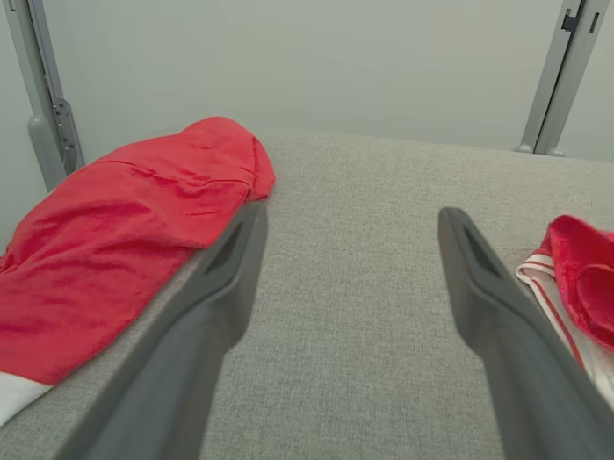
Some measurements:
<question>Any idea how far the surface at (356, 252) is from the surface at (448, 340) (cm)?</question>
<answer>around 9.1 centimeters</answer>
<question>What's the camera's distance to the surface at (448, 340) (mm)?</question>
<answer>around 255 millimeters</answer>
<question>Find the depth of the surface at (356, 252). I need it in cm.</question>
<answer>around 31.5 centimeters</answer>
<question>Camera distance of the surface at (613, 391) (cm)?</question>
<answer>around 22.0 centimeters</answer>
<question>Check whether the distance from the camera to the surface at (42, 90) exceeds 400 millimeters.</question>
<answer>yes</answer>
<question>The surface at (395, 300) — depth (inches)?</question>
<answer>around 10.9 inches</answer>
